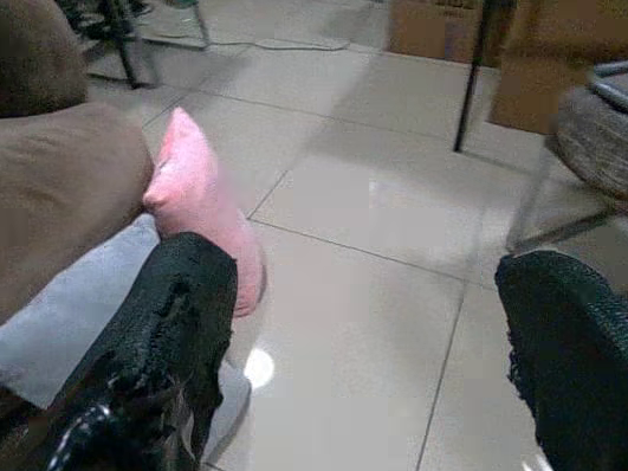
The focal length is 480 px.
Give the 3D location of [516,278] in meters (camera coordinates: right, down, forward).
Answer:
(0.040, 0.009, 0.095)

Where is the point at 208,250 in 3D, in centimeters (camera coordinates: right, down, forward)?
(-2.0, 0.3, 9.5)

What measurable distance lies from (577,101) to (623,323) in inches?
33.81

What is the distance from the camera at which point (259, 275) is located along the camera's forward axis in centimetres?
101.4

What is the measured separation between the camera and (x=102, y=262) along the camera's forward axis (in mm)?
621

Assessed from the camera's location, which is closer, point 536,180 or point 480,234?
point 536,180

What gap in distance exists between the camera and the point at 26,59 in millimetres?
869

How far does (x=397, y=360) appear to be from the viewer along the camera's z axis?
0.91 meters

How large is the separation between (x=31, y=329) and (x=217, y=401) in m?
0.57

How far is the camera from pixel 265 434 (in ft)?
2.70

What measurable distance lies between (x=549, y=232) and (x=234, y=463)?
0.85m

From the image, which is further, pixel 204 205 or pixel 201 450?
pixel 204 205

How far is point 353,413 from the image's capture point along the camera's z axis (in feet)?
2.76

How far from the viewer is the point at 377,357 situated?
2.994 feet

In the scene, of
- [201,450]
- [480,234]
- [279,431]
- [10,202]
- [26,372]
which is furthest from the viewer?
[480,234]

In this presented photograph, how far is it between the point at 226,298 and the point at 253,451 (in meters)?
0.79

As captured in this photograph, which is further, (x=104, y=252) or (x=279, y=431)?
(x=279, y=431)

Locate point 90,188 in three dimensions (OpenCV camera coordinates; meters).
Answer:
(-0.337, -0.071, 0.738)

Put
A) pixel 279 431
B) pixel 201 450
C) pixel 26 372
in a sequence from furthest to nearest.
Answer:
pixel 279 431 → pixel 26 372 → pixel 201 450

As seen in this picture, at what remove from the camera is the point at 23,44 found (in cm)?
85.6

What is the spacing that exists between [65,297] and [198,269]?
0.57 m

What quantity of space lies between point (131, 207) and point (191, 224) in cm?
9.7

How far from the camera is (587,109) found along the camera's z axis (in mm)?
769
